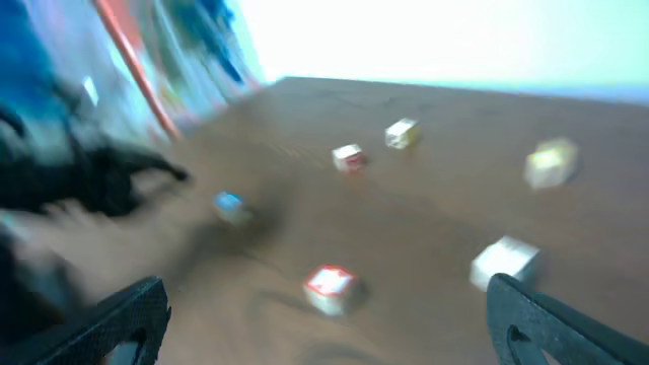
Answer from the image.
Question: Left/right offset of the cube near <508, 258> with respect to the end effector in inches?
Answer: 6.2 inches to the right

Question: Compute the distance along the gripper's forward axis from the finger tips to the cube near <508, 258>. Report lengths in inches.
Answer: Approximately 6.0 inches

